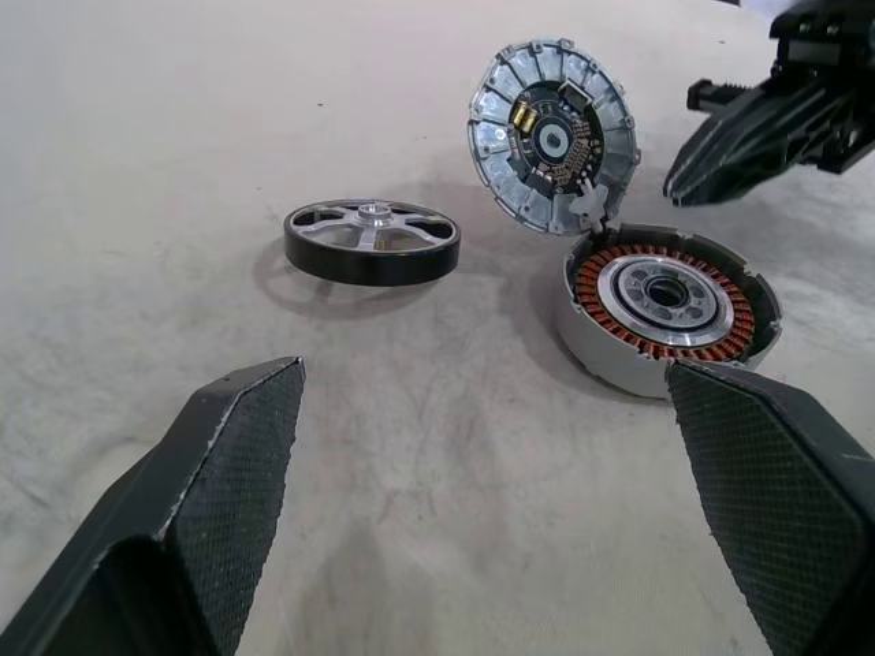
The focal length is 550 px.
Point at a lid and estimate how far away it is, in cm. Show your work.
Location: (551, 126)
Edge pixels: (535, 41), (569, 235)
Span in the image = sqrt((569 - 535)**2 + (235 - 41)**2) = 197 px
Real span ~ 9.1 cm
Distance from the camera = focal length * real span / span in the image = 550 * 9.1 / 197 = 25.4 cm
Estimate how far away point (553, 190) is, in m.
0.257
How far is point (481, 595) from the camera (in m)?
0.168
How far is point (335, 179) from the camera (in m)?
0.314
